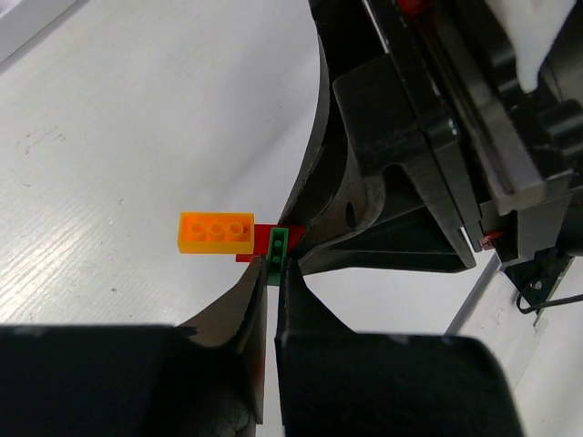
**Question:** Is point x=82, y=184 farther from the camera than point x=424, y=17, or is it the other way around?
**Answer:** Point x=82, y=184

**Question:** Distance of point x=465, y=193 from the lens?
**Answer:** Around 79 mm

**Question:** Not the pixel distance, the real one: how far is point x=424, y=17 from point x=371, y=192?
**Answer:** Around 36 mm

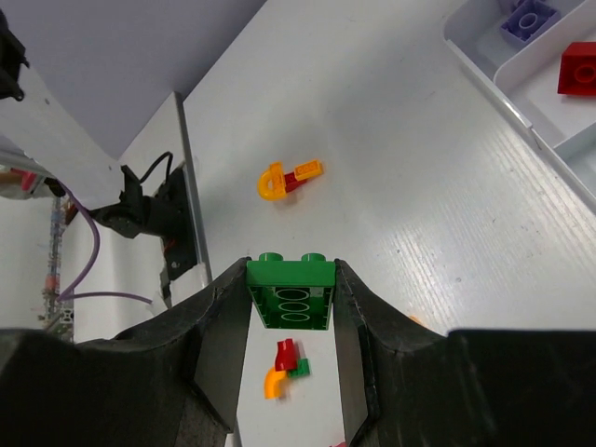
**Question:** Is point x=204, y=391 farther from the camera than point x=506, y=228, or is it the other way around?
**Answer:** Point x=506, y=228

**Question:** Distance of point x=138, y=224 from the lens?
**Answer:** Around 557 mm

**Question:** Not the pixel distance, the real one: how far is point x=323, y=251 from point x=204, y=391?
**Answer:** Around 344 mm

